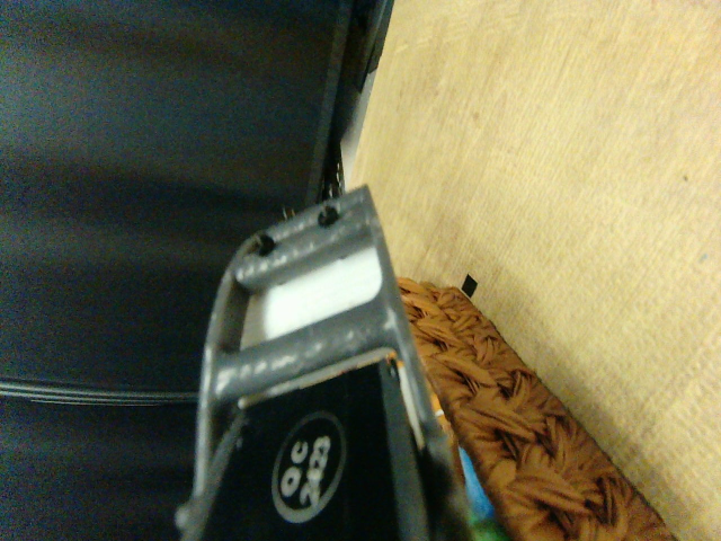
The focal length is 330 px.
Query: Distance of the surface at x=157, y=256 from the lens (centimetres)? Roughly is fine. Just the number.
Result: 48
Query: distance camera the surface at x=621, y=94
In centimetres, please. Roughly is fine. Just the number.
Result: 15
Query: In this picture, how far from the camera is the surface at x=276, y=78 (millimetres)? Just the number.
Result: 433
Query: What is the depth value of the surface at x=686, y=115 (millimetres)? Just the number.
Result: 122
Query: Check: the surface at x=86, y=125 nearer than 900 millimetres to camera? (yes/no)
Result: yes
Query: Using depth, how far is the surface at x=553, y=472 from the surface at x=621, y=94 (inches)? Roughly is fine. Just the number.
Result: 6
